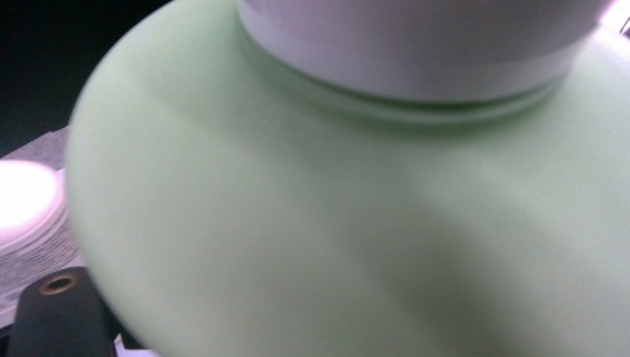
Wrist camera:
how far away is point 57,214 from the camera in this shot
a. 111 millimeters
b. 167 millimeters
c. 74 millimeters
b.

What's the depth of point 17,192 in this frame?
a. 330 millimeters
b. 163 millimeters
b.

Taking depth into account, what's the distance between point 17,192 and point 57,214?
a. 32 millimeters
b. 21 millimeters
b.

